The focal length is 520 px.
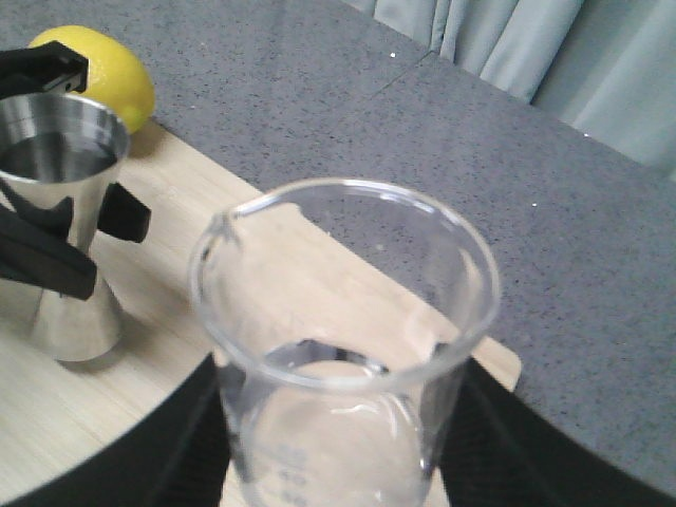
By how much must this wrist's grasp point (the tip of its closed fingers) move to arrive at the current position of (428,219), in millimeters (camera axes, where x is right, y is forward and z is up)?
(19, 2, 37)

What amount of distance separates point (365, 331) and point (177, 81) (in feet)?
1.26

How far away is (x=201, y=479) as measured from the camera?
84 mm

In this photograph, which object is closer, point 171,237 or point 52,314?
point 52,314

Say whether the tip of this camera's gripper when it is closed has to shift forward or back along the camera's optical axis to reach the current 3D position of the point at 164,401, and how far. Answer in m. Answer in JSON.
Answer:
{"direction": "back", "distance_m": 0.028}

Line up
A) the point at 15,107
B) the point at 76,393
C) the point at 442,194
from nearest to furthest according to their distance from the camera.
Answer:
the point at 15,107, the point at 76,393, the point at 442,194

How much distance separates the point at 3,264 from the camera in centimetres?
18.8

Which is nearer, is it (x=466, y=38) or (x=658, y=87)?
(x=658, y=87)

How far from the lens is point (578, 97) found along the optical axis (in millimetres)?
526

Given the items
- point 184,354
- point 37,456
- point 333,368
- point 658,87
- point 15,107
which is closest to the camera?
point 333,368

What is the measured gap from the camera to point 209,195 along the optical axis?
33.9 centimetres

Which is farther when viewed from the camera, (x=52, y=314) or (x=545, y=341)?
(x=545, y=341)

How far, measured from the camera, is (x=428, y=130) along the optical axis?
47.4cm

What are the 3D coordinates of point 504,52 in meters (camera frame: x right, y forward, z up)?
(0.166, 0.533, 0.195)

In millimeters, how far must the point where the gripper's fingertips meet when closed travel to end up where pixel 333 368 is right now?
7

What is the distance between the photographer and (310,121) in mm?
443

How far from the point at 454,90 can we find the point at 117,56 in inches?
13.10

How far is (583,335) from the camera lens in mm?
361

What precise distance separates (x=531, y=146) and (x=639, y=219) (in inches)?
4.48

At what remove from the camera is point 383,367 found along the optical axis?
11.6cm

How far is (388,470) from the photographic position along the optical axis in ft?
0.32

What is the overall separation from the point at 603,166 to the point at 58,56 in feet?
1.52

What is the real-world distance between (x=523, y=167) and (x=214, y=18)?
32.8cm

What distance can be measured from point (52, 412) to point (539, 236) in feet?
1.15

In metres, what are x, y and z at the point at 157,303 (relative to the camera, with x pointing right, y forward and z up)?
(-0.101, 0.284, -0.033)

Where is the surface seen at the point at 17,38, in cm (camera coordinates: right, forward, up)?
(-26.2, 42.1, 16.5)

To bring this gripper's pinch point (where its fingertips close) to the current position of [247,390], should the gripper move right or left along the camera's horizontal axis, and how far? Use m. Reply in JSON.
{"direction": "left", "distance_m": 0.020}
